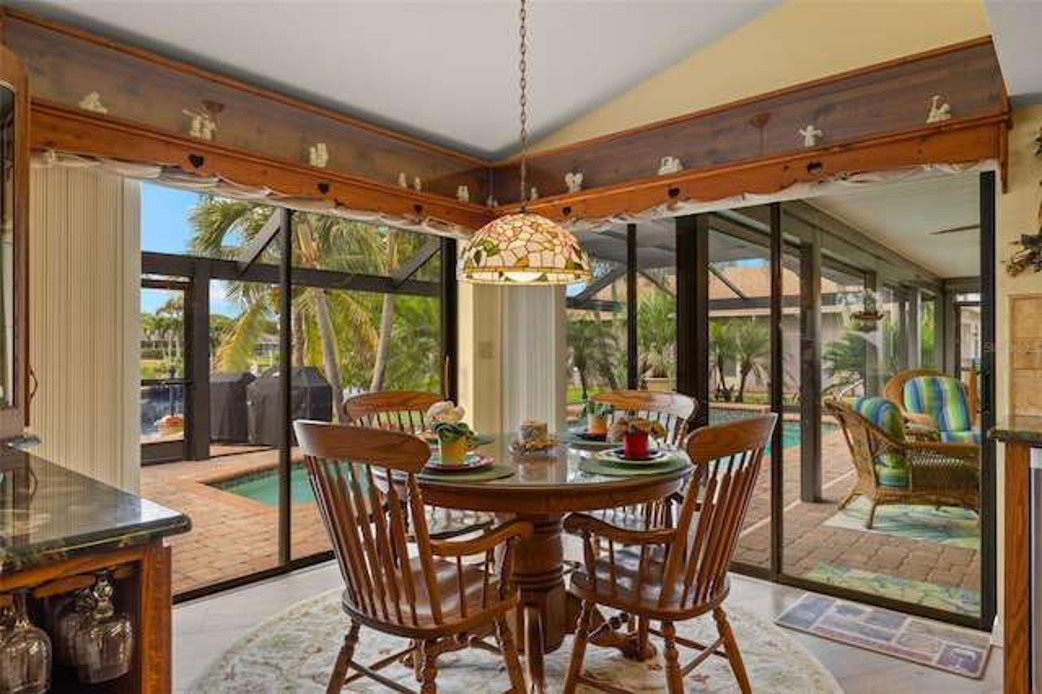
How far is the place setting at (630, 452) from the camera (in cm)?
229.7
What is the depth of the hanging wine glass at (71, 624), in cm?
109.6
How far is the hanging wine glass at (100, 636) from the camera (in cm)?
108.0
